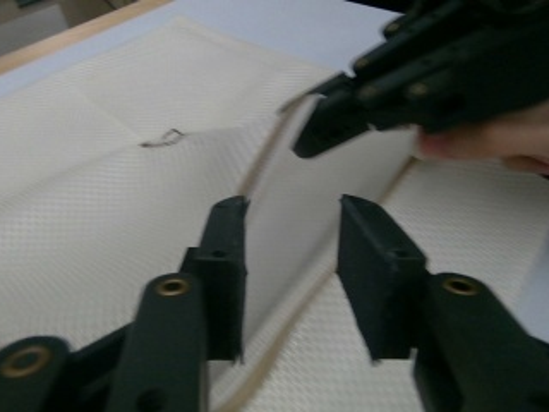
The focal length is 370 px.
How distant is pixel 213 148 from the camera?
259 mm

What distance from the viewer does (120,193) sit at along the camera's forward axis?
23.3 cm

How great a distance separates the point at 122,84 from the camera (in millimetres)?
318

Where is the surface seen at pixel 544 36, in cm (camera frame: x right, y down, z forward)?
(8.8, -5.5, 12.6)

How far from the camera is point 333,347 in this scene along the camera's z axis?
169 mm

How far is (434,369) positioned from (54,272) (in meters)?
0.195

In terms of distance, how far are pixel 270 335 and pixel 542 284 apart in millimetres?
135

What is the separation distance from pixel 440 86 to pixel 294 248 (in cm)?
10.5

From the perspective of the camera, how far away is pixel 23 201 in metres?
0.229

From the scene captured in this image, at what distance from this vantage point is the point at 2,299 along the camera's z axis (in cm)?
18.5

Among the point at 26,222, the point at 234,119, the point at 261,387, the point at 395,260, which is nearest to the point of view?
the point at 395,260

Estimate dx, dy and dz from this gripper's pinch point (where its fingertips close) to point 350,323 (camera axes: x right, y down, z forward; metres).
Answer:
(0.032, 0.047, 0.062)

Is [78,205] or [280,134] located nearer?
[280,134]

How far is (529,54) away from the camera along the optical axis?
0.424 feet

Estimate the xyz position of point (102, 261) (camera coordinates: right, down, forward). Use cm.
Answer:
(-9.5, 3.0, 19.8)

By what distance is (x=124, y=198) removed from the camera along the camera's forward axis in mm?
230

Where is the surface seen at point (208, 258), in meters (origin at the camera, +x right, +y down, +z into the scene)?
(-0.013, 0.011, 0.075)

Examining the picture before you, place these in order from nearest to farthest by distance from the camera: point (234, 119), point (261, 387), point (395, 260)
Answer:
point (395, 260)
point (261, 387)
point (234, 119)

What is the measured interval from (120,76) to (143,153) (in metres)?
0.115

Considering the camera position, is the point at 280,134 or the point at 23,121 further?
the point at 23,121

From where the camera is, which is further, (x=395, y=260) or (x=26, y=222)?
(x=26, y=222)

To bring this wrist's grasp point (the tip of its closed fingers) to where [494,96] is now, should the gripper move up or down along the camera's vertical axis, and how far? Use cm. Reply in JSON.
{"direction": "up", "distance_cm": 4.7}

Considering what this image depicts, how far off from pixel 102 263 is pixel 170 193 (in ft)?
0.195

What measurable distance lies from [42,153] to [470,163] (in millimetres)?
292

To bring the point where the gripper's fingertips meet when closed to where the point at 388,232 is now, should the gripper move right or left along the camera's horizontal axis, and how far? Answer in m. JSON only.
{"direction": "right", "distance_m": 0.022}

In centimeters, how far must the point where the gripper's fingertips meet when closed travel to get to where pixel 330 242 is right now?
9.6

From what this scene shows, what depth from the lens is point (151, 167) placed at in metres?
0.247
